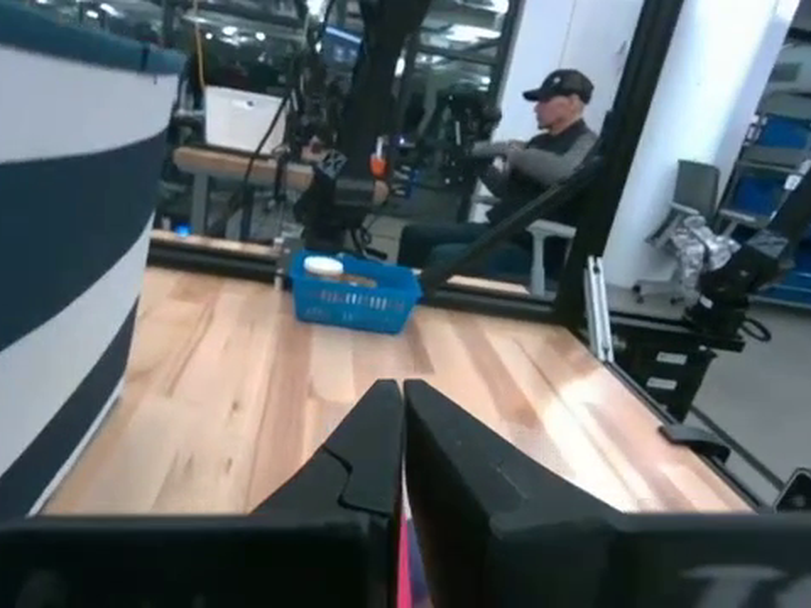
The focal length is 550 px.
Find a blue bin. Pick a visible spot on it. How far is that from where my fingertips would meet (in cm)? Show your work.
Where the fingertips would meet: at (407, 405), depth ≈ 11.0 cm
Blue bin: at (332, 303), depth ≈ 64.0 cm
Forward = object depth − fingertip depth = 64.0 − 11.0 = 53.0 cm
Right of the fingertips ≈ -3.9 cm
Down from the fingertips ≈ -2.7 cm
Distance = √(forward² + right² + down²) = √(53.0² + (-3.9)² + (-2.7)²) = 53.2 cm
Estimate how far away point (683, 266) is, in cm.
478.9
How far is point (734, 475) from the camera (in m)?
0.484
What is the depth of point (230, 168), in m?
2.000
